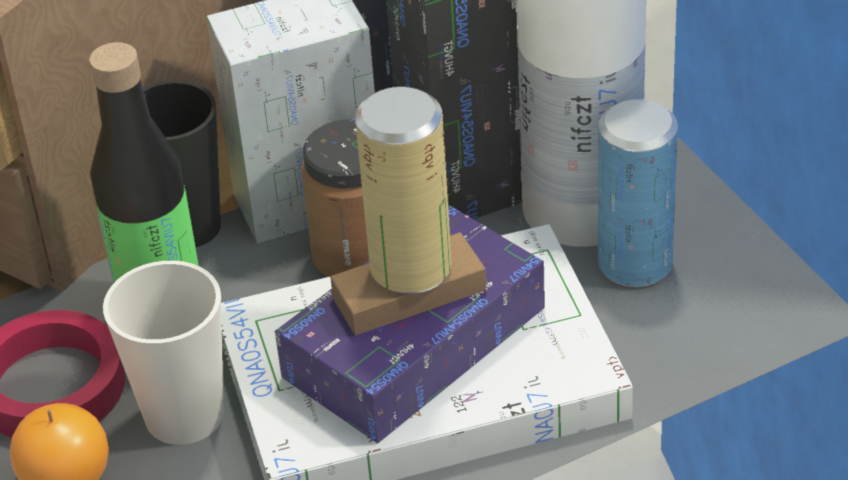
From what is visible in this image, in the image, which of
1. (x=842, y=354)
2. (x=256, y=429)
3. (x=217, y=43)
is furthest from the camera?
(x=842, y=354)

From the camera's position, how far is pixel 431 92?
1.428 metres

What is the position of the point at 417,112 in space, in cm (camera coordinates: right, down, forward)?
(-0.4, -7.7, 125.3)

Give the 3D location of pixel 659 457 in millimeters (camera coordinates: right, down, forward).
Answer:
(282, 261, 2474)

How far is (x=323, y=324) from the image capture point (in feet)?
4.407

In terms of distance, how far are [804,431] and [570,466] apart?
1.897 feet

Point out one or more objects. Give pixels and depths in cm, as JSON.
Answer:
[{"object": "box", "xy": [391, 306], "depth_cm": 133.0}]

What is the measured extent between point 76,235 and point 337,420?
0.875 ft

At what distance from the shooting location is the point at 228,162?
62.53 inches

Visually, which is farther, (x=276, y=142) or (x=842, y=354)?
(x=842, y=354)

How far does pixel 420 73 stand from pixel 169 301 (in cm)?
23.8

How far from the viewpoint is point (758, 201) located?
1.918m

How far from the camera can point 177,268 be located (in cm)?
134.9

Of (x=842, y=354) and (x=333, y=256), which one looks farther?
(x=842, y=354)

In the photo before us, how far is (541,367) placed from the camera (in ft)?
4.485

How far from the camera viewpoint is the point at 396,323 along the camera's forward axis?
1340mm

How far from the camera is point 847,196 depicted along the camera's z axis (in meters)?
1.690

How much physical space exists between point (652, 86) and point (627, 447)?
698 mm
